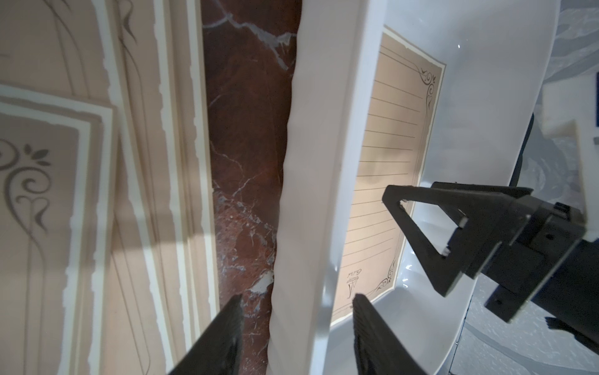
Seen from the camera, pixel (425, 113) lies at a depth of 21.9 centimetres.
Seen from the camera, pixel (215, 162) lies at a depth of 11.6 centimetres.
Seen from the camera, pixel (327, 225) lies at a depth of 7.7 centimetres.
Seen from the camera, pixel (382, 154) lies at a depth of 19.3 centimetres.
